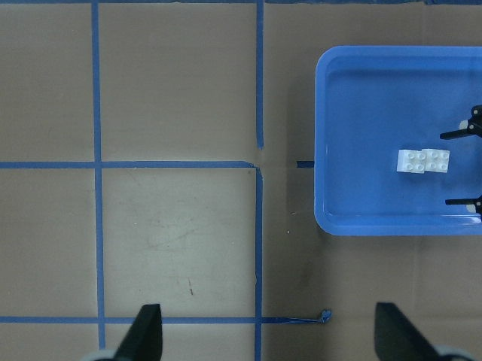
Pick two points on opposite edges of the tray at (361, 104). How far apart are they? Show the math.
True size: about 26.2 cm
Opposite edges: (398, 46), (398, 235)
Apparent size = 235 - 46 = 189 px
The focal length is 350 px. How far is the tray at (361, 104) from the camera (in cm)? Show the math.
Depth = focal length * true size / apparent size = 350 * 26.2 / 189 = 48.5 cm
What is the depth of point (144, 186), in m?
0.520
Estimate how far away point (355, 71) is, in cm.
51.0
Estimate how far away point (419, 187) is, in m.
0.522
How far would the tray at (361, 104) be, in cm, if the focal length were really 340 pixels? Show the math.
Depth = focal length * true size / apparent size = 340 * 26.2 / 189 = 47.1 cm
